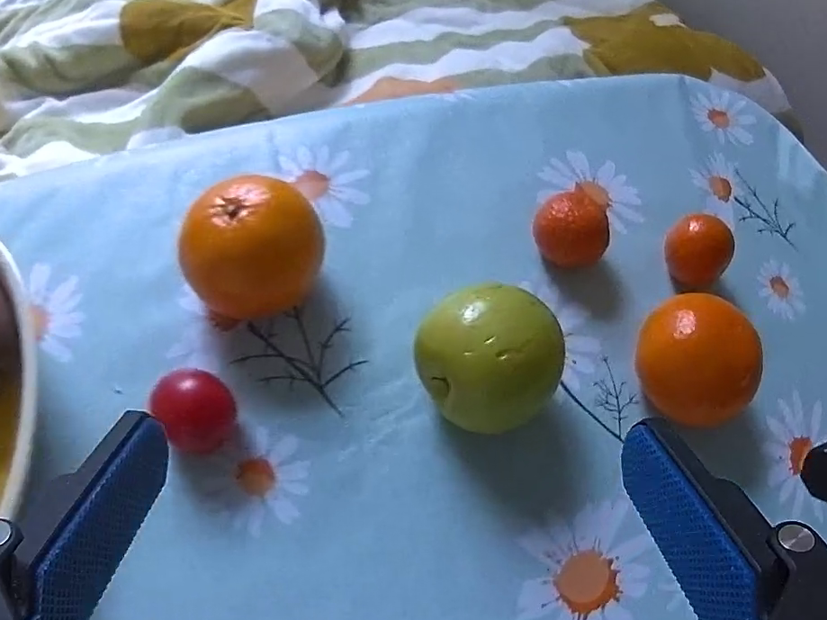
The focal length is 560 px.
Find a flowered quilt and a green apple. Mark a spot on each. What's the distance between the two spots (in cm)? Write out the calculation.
Flowered quilt: pixel (119, 21), depth: about 55.6 cm
Green apple: pixel (489, 349), depth: about 17.6 cm
Difference in the image plane: about 47.7 cm
Depth difference = 55.6 - 17.6 = 38.0 cm
Distance = sqrt(difference in the image plane^2 + depth difference^2) = sqrt(47.7^2 + 38.0^2) = 61.0 cm
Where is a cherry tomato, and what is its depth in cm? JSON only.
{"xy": [193, 407], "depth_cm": 18.1}
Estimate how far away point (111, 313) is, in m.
0.221
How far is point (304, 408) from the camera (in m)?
0.209
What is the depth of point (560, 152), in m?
0.303
